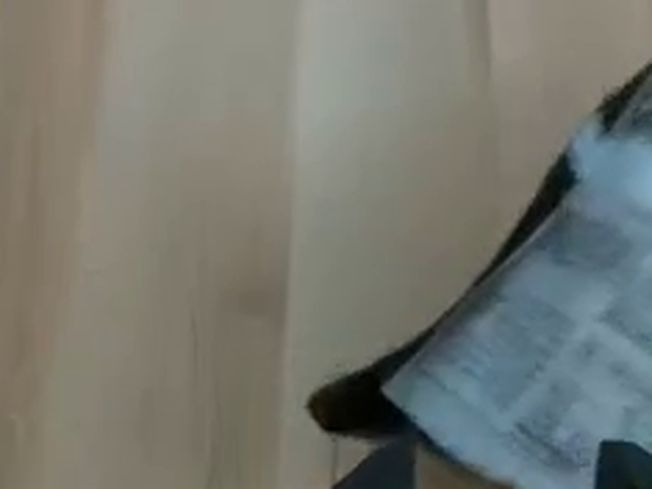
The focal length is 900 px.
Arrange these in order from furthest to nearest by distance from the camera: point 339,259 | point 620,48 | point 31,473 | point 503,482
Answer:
point 620,48, point 339,259, point 31,473, point 503,482

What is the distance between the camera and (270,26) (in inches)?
8.80

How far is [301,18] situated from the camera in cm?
22.5

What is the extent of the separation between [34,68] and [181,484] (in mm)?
100

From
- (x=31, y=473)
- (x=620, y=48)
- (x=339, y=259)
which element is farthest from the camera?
(x=620, y=48)

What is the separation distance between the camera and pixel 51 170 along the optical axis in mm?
201

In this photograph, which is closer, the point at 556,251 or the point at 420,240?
the point at 556,251

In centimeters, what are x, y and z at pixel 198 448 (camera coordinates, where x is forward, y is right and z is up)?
(17.5, -2.4, -3.9)

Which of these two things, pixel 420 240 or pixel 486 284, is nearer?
pixel 486 284

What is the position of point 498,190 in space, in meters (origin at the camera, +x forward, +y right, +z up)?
(0.207, 0.040, 0.012)

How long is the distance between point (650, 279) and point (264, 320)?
8.0cm

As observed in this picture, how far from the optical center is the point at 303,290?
192mm

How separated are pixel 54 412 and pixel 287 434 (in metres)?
0.044

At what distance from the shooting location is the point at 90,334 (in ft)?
0.607

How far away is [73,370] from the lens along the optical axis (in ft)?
0.594

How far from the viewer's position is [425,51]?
0.224m

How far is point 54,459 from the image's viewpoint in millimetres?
173

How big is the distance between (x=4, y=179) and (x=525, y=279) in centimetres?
11.2

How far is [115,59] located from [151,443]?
0.090 metres

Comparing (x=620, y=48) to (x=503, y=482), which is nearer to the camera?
(x=503, y=482)

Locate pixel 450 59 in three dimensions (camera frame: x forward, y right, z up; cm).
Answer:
(22.3, 3.1, 4.4)

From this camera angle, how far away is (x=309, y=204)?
0.662 ft
